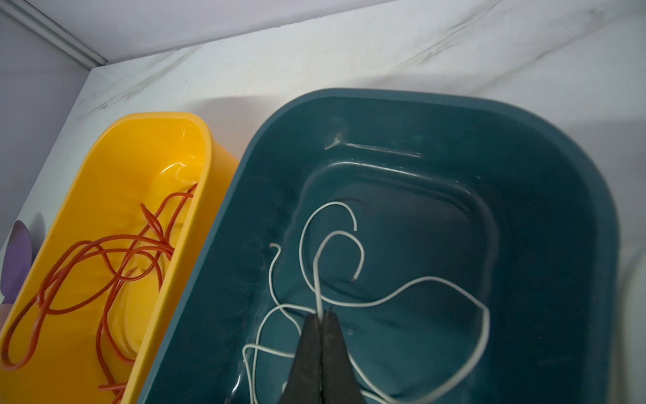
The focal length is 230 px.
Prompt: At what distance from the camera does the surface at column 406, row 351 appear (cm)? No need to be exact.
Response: Maybe 13 centimetres.

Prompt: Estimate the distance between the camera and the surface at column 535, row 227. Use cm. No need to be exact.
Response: I'd say 10 centimetres.

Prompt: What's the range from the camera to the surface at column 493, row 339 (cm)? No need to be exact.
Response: It's about 12 centimetres away.

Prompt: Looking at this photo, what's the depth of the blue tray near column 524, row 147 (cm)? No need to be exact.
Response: Looks like 10 centimetres.

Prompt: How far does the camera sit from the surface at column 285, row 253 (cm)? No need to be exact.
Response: Close to 18 centimetres.

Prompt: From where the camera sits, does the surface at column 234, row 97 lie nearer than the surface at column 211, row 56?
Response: yep

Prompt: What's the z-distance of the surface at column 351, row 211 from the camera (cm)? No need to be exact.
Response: It's about 17 centimetres away.

